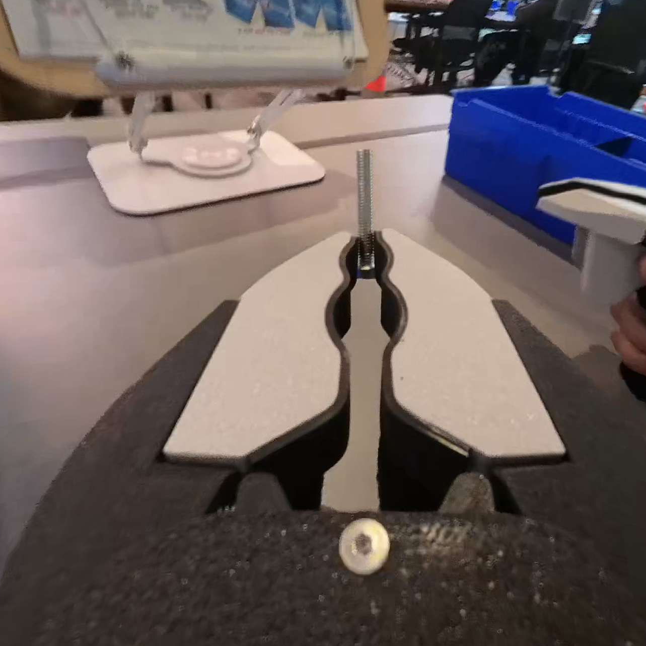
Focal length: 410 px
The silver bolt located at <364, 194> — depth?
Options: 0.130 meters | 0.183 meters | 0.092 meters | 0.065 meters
0.130 meters
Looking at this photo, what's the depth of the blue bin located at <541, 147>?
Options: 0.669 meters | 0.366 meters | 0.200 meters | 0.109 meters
0.366 meters
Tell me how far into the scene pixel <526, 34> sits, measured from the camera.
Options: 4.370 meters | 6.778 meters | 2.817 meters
2.817 meters
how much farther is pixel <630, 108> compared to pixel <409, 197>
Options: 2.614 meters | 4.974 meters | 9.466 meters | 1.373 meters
1.373 meters
